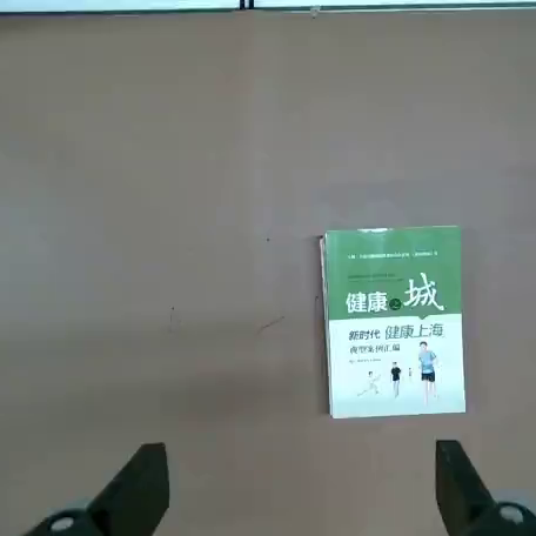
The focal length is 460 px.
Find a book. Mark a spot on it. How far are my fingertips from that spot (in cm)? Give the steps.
Where the fingertips would meet: pixel (305, 443), depth ≈ 15.6 cm
Book: pixel (393, 281), depth ≈ 57.6 cm
Forward = object depth - fingertip depth = 57.6 - 15.6 = 42.0 cm
Right of the fingertips ≈ 8.7 cm
Down from the fingertips ≈ -5.8 cm
Distance = sqrt(forward^2 + right^2 + down^2) = sqrt(42.0^2 + 8.7^2 + (-5.8)^2) = 43.3 cm
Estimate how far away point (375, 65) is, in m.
0.613
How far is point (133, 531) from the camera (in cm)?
11.5
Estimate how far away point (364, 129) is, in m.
0.615
